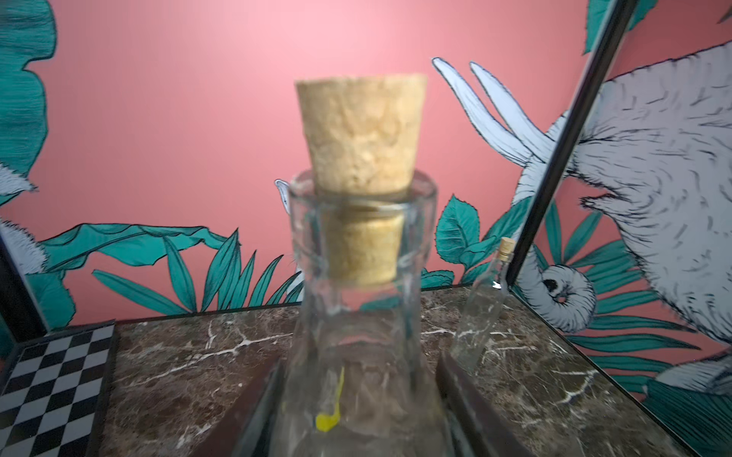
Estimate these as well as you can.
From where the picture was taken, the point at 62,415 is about 0.348 m away.
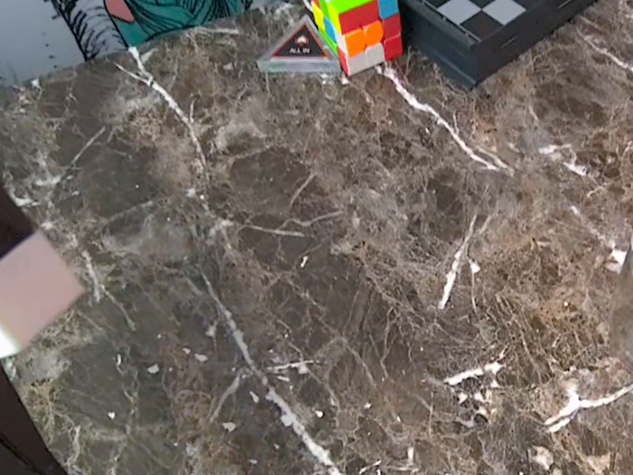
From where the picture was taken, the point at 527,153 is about 0.489 m away.
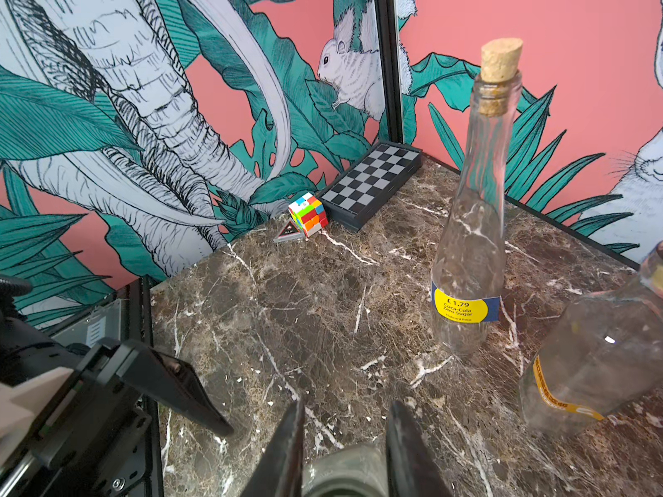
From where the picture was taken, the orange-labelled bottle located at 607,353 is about 0.176 m away.
